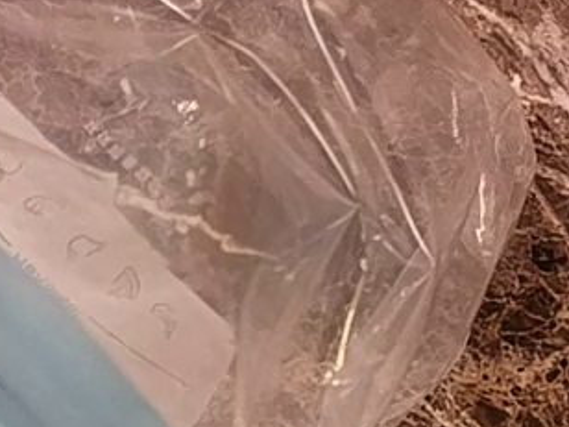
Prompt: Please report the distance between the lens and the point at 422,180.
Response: Approximately 0.212 m.

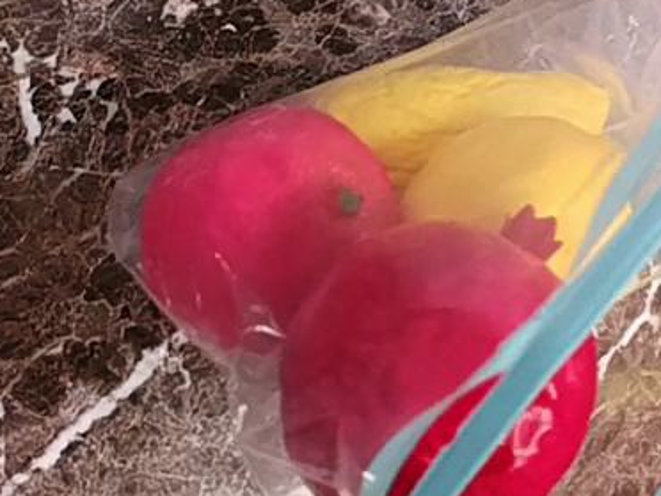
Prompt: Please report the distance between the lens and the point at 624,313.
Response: Approximately 0.303 m.

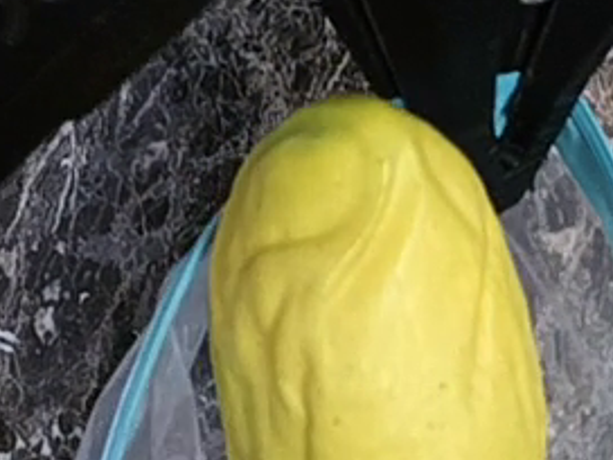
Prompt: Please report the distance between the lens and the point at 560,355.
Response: Approximately 0.284 m.

